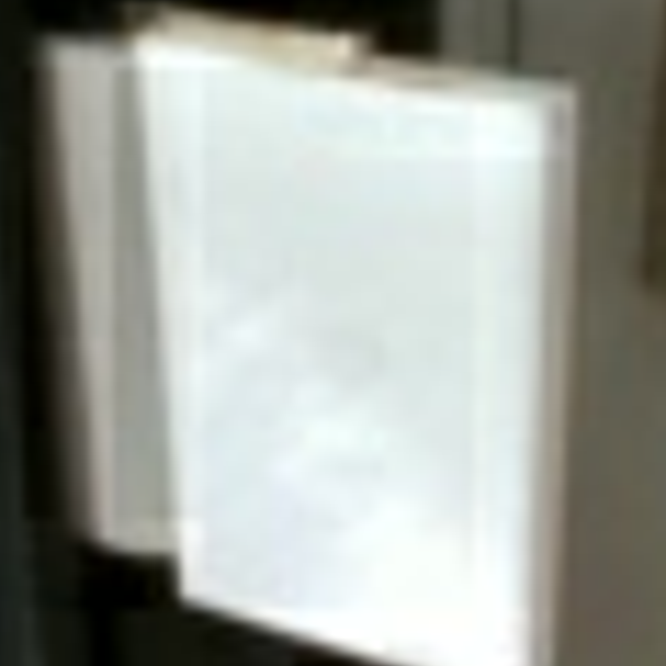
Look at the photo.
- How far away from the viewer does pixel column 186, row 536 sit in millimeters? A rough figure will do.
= 131
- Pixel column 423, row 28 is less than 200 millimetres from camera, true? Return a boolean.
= True
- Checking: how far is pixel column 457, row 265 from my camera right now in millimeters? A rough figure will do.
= 109
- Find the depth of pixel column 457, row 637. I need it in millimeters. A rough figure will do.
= 120
